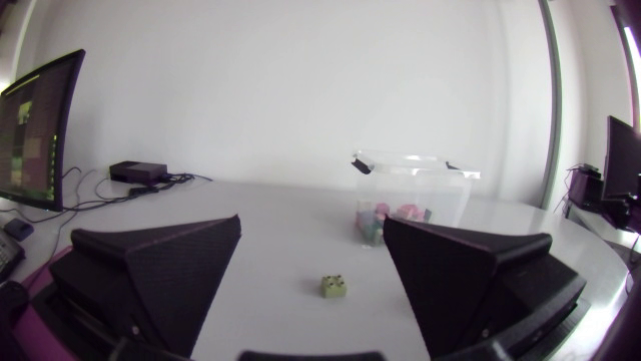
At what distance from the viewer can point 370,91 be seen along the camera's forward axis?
2.487 ft

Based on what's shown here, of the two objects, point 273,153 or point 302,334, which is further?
point 273,153

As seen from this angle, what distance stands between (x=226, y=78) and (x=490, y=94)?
1116 mm

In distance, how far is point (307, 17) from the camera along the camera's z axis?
0.697 m

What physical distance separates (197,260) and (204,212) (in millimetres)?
532

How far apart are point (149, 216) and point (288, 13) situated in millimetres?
785

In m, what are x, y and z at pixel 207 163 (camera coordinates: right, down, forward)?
(-0.389, 0.002, 0.795)

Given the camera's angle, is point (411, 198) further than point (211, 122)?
No

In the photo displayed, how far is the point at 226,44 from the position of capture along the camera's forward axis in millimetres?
709

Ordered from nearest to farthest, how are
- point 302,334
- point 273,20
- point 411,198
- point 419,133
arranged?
1. point 302,334
2. point 411,198
3. point 273,20
4. point 419,133

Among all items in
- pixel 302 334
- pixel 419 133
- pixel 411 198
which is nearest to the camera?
pixel 302 334

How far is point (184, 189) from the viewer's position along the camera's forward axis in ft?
2.224

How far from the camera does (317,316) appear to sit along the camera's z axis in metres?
0.254

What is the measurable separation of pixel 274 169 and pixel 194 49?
0.562 metres

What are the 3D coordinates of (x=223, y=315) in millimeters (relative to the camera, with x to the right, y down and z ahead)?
(-114, 199, 234)

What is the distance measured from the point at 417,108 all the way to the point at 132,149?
1.191 m

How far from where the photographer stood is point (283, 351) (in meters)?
0.192

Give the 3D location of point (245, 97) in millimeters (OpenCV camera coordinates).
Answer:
(-229, -231, 752)

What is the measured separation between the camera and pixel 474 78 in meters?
0.746

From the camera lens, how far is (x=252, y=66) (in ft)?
2.396

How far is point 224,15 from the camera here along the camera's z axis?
68.2 cm

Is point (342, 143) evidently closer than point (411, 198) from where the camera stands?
No

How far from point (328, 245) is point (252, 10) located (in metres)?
0.810
